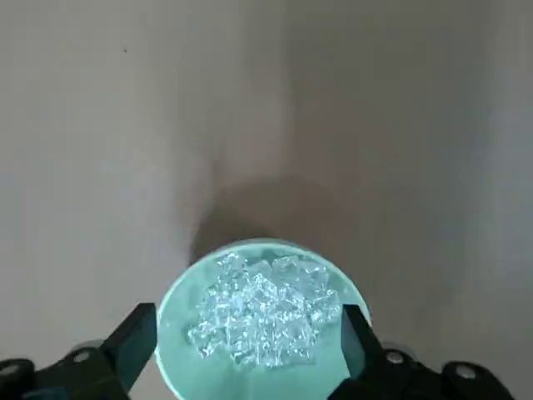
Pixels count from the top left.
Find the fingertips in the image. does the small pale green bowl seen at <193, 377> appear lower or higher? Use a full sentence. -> The small pale green bowl seen at <193, 377> is lower in the image.
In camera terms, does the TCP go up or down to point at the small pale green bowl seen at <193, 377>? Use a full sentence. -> In the camera picture, the vertical way to aim at the small pale green bowl seen at <193, 377> is down.
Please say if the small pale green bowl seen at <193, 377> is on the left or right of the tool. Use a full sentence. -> The lateral correction needed for the small pale green bowl seen at <193, 377> is to the left.
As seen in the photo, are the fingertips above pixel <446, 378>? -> Yes.
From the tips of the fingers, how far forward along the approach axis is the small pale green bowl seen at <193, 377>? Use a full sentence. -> The forward distance from the fingertips along the approach axis to the small pale green bowl seen at <193, 377> is 2.3 in.
